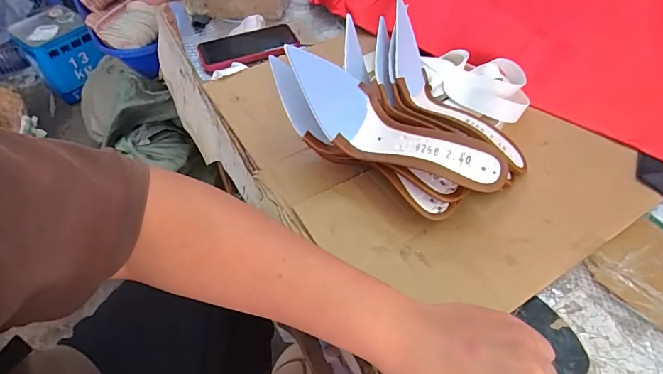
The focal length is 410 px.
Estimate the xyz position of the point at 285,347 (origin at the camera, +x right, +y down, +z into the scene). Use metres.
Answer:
(-0.120, 0.419, 1.071)

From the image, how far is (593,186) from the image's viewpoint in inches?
17.62

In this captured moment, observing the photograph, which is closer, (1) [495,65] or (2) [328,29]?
(1) [495,65]

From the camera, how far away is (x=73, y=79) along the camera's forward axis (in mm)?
1866

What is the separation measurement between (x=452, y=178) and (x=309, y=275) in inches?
7.63

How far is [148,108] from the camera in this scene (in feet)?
3.609

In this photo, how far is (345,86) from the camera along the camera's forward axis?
43.6cm

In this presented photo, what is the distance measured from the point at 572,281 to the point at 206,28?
71.2 centimetres

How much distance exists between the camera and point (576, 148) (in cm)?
48.4

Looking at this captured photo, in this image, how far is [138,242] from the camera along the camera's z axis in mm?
285

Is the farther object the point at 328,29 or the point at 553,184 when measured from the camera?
the point at 328,29

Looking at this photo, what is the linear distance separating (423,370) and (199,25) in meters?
0.742

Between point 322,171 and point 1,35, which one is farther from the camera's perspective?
point 1,35

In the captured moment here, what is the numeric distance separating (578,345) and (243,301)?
0.291 m

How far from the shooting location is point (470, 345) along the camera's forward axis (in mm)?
253

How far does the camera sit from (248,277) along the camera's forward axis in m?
0.279

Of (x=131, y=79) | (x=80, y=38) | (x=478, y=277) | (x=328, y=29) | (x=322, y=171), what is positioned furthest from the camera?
(x=80, y=38)

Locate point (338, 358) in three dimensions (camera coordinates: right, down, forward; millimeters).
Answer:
(19, 439, 1046)

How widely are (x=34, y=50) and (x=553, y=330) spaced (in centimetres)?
218.3

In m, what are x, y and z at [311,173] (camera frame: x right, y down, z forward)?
(-0.025, -0.017, 0.503)

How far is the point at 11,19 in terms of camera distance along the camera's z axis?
1.917 meters

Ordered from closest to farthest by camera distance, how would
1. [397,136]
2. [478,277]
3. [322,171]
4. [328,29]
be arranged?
1. [478,277]
2. [397,136]
3. [322,171]
4. [328,29]

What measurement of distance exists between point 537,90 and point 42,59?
2.072 metres
